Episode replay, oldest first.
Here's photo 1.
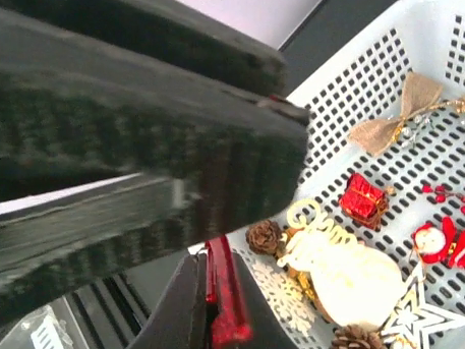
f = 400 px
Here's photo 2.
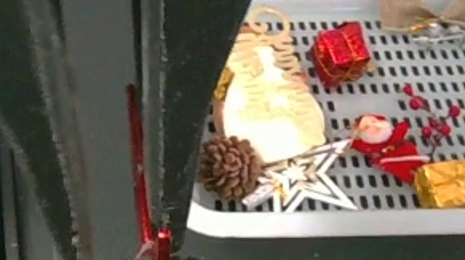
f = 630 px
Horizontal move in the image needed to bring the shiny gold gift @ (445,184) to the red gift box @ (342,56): left.
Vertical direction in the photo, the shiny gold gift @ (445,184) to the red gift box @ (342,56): up.
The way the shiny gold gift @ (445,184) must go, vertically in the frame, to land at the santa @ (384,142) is up.
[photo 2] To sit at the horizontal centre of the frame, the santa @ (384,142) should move left.
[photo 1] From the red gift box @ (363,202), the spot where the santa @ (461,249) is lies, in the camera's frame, 6.8 cm right, 3.5 cm down and 3.9 cm back.
